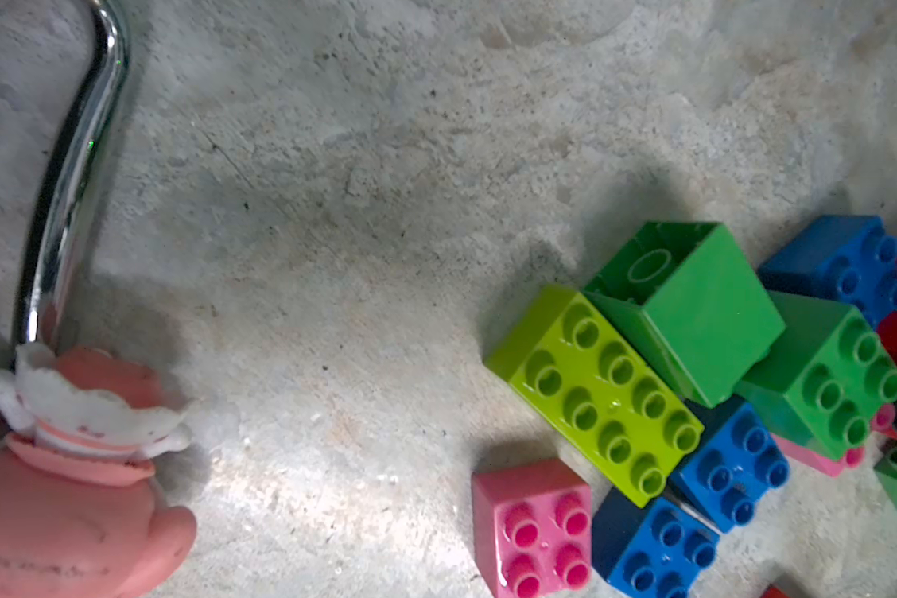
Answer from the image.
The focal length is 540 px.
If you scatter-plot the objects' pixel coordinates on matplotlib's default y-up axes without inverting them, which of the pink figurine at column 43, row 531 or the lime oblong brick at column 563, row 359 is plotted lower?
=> The lime oblong brick.
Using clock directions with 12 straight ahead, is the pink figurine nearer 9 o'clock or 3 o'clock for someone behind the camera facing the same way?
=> 9 o'clock.
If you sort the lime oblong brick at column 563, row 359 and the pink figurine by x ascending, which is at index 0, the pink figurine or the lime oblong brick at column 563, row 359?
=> The pink figurine.
